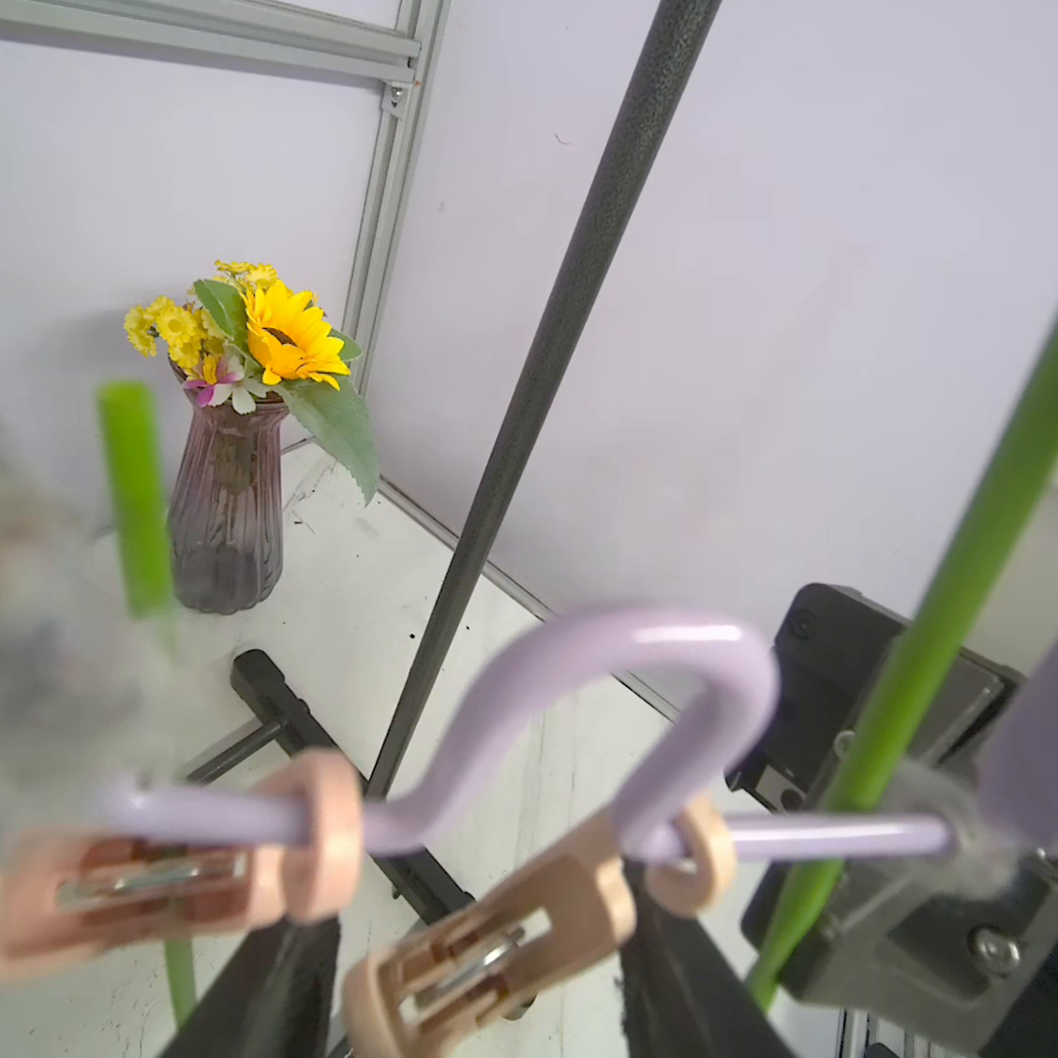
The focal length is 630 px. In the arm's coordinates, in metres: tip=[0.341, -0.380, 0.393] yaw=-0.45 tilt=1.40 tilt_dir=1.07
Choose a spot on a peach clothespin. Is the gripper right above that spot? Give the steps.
Peach clothespin: pixel (427, 990)
Spot straight below the gripper: (485, 888)
Gap right in the picture ~ -0.008 m
Gap up in the picture ~ -0.013 m
Picture right, in the arm's axes = (cos(yaw), sin(yaw)) = (cos(-0.45), sin(-0.45)) = (0.900, -0.435)
Picture up, in the arm's axes = (-sin(yaw), cos(yaw)) = (0.435, 0.900)
Move = gap right * picture right + gap up * picture up = -0.008 * (0.900, -0.435) + (-0.013) * (0.435, 0.900) = (-0.013, -0.008) m
Goal = tip + move = (0.341, -0.380) + (-0.013, -0.008) = (0.328, -0.388) m
Length of the move = sqrt((-0.013)**2 + (-0.008)**2) = 0.015 m
Lined up (within 0.02 m)? 0.015 < 0.02, so yes
